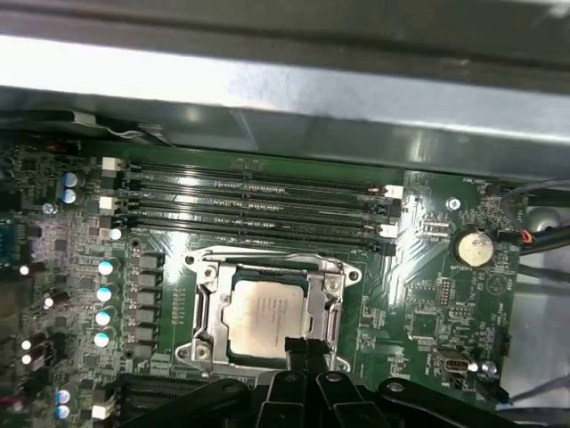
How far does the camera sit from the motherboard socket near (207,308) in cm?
20.2 cm

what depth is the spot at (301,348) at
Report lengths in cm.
14.9 cm

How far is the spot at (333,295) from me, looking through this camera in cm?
20.2 cm

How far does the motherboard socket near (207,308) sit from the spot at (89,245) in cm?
7.8 cm

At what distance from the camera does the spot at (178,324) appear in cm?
20.7 cm

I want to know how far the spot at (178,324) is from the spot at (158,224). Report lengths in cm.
6.0 cm

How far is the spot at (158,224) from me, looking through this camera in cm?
20.2 cm

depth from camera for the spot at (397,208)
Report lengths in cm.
18.8 cm

